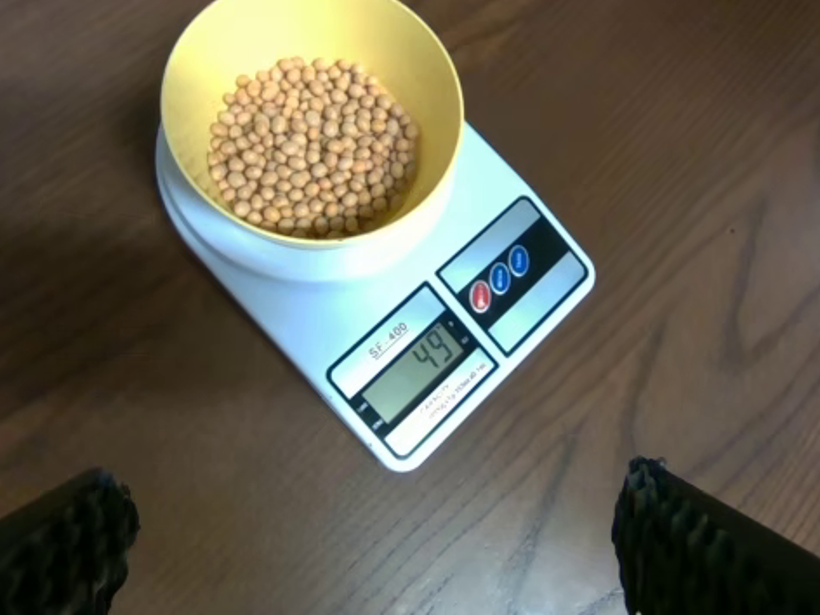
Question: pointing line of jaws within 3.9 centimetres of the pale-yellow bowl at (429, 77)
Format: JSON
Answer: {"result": false}

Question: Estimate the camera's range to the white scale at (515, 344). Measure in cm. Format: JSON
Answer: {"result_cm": 28.1}

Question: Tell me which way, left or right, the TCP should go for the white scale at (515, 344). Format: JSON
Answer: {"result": "right"}

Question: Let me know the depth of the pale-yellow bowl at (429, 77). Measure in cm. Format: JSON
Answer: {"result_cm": 24.5}

